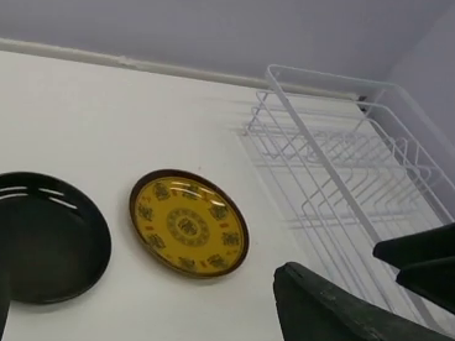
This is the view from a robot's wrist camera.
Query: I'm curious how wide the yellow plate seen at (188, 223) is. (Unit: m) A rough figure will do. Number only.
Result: 0.15
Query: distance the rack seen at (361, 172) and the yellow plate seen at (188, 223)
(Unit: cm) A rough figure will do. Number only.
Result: 40
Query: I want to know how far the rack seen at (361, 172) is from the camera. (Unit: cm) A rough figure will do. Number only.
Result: 80
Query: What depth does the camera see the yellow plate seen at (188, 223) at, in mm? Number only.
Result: 565
